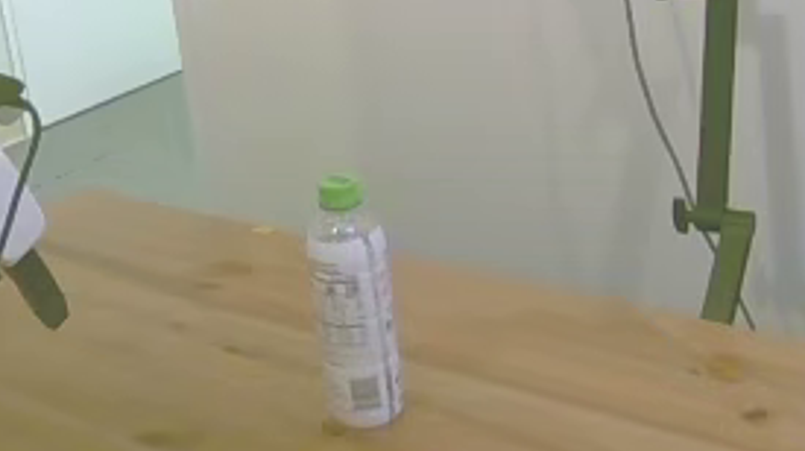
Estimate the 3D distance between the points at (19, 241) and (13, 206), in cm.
2.3
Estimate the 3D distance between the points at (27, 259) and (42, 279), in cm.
2.4
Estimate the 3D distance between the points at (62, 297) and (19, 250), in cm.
10.6
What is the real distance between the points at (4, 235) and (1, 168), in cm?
4.1
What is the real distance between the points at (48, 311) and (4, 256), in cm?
10.8
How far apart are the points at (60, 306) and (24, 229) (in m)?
0.115
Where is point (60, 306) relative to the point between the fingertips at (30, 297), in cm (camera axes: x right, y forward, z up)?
2.8, -4.2, 0.2
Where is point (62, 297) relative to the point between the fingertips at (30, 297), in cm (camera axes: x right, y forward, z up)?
3.0, -4.2, 0.9
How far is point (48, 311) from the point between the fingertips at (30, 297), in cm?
5.3
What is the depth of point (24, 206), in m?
0.706
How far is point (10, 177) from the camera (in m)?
0.698
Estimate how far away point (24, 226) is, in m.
0.707
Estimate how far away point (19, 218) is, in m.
0.704
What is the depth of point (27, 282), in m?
0.770
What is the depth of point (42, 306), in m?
0.788
